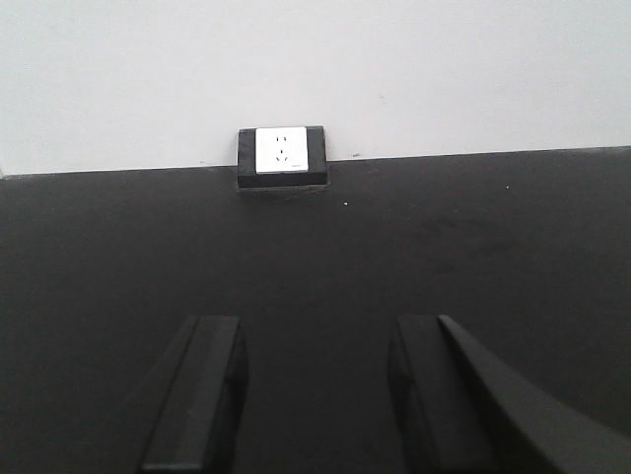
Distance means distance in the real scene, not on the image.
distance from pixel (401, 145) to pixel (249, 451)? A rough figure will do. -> 59 cm
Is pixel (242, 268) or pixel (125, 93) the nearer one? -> pixel (242, 268)
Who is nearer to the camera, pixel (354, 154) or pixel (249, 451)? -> pixel (249, 451)
